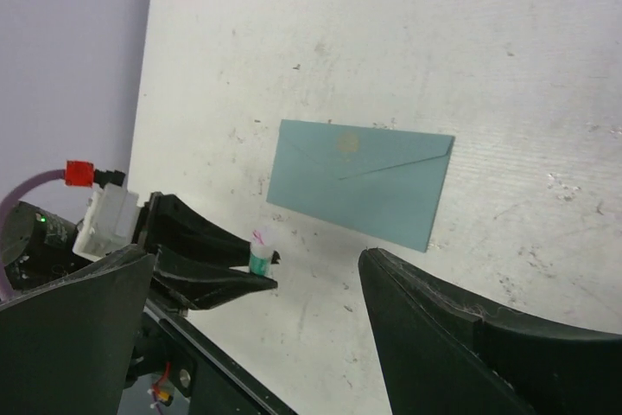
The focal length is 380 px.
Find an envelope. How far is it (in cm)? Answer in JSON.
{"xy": [357, 175], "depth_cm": 40.8}
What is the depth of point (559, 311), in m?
0.28
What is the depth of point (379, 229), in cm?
38.8
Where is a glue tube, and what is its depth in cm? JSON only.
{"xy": [260, 264], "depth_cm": 33.6}
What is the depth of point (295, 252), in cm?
47.1
